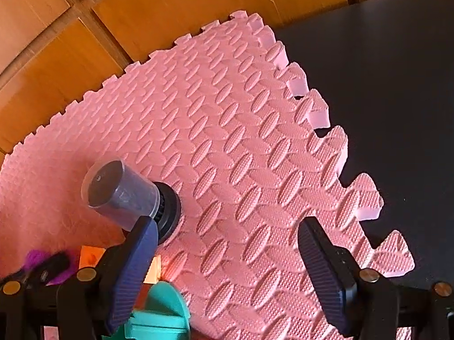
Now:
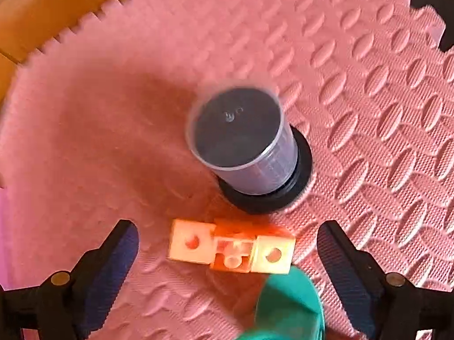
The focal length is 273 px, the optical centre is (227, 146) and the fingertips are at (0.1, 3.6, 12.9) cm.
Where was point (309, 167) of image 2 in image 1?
[179, 212]
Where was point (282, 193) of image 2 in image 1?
[154, 230]
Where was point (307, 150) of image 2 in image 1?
[176, 200]
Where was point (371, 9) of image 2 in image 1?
[242, 80]
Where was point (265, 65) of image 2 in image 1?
[159, 144]
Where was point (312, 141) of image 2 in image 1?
[183, 194]
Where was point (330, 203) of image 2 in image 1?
[193, 236]
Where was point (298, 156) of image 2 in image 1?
[161, 202]
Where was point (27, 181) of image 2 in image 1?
[9, 244]
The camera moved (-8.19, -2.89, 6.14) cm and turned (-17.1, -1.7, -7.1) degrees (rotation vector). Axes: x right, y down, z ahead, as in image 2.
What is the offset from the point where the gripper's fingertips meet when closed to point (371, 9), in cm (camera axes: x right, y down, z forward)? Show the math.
In image 1: (242, 80)
Lens distortion: too large to triangulate
Depth ≈ 17.9 cm
Right of the camera ≈ 11.7 cm
Down from the camera ≈ -11.2 cm
Offset = (right, down, depth) − fingertips = (11.7, -11.2, 17.9) − (0.1, 3.6, 12.9) = (11.6, -14.8, 5.0) cm
Between the fingers? no
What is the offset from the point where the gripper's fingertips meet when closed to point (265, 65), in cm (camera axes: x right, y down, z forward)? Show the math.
In image 1: (159, 144)
Lens distortion: small
With the camera's turn undone = (159, 144) rotated by (17.1, 1.7, 7.1) degrees = (170, 52)
Disparity in x = 170 − 265 = -95 px
Pixels from centre = 170 − 227 = -57 px
Depth = (focal length × move right − pixels from centre × move ahead) ÷ disparity = (273 × (-8.19) − (-57) × 6.14) ÷ (-95) = (-2235.87 − (-349.98)) ÷ (-95) = -1885.89 ÷ (-95) = 19.9 cm
Right of the camera ≈ 2.9 cm
Down from the camera ≈ -6.1 cm
Offset = (right, down, depth) − fingertips = (2.9, -6.1, 19.9) − (0.1, 3.6, 12.9) = (2.8, -9.7, 7.0) cm
Between the fingers? no
